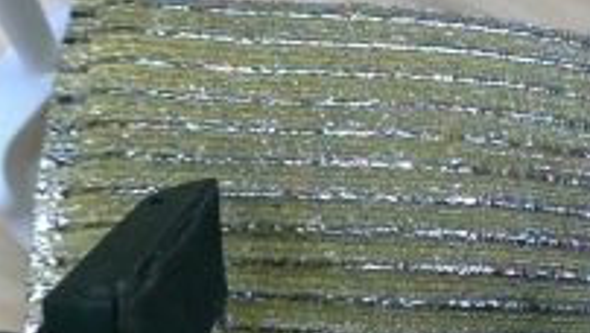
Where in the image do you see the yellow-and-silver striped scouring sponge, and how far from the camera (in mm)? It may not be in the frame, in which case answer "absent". (375, 211), 115mm
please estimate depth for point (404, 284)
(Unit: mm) 112mm.
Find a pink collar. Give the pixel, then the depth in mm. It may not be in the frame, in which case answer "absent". absent
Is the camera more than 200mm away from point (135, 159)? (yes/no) No.
